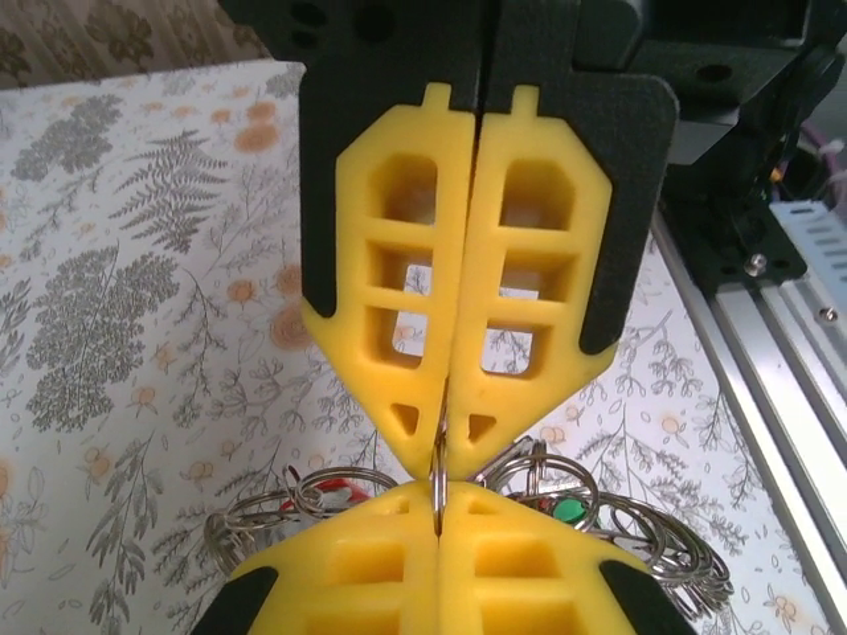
In a right-to-left scan of the image, is the aluminium rail at (781, 357) met before or after the midpoint? Answer in JSON.
=> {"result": "before"}
Suppose the picture is rotated 270 degrees counterclockwise. Is the aluminium rail at (781, 357) then in the top or bottom half? Answer in JSON.
=> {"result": "bottom"}
Moving your eyes downward from the top of the picture, which do you hit first: the red tag at (335, 492) or the aluminium rail at (781, 357)? Answer in JSON.
=> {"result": "the aluminium rail"}
